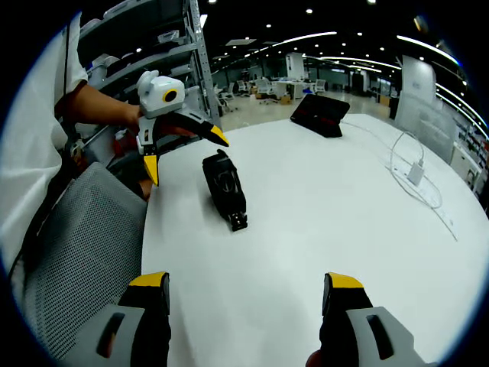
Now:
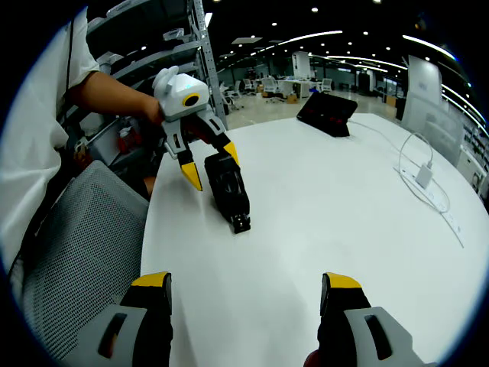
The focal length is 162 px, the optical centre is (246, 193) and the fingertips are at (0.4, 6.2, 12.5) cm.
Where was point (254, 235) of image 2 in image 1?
[250, 233]
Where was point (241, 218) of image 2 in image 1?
[238, 216]
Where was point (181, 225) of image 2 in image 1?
[180, 224]
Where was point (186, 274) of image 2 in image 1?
[184, 273]
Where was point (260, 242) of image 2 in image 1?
[256, 241]
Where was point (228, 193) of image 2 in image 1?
[225, 192]
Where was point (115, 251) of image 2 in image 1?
[116, 251]
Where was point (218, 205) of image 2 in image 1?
[215, 204]
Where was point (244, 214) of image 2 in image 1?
[241, 212]
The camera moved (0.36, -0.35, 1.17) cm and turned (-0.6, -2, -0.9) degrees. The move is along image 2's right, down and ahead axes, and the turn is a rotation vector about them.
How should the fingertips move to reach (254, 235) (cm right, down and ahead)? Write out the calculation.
Match in image 1: (250, 233)
Lens distortion: small
Corrected for the turn = (250, 233) rotated by (0.6, 2, 0.9) degrees = (255, 231)
Disparity in y = 231 − 235 = -4 px, too small to triangulate
Depth by eye ≈ 21.7 cm
Right of the camera = (x − centre x) × depth ÷ focal length = (254 − 246) × 21.7 ÷ 162 = 1.1 cm
Down from the camera = (y − centre y) × depth ÷ focal length = (235 − 193) × 21.7 ÷ 162 = 5.6 cm
From the fingertips = (right, down, depth) − fingertips = (1.1, 5.6, 21.7) − (0.4, 6.2, 12.5) = (0.7, -0.6, 9.2) cm
Between the fingers? no
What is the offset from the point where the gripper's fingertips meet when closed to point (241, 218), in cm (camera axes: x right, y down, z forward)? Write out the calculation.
Match in image 1: (238, 216)
Lens distortion: small
Corrected for the turn = (238, 216) rotated by (0.6, 2, 0.9) degrees = (243, 214)
Disparity in y = 214 − 218 = -4 px, too small to triangulate
Depth by eye ≈ 22.2 cm
Right of the camera = (x − centre x) × depth ÷ focal length = (241 − 246) × 22.2 ÷ 162 = -0.7 cm
Down from the camera = (y − centre y) × depth ÷ focal length = (218 − 193) × 22.2 ÷ 162 = 3.4 cm
From the fingertips = (right, down, depth) − fingertips = (-0.7, 3.4, 22.2) − (0.4, 6.2, 12.5) = (-1.1, -2.8, 9.7) cm
Between the fingers? no
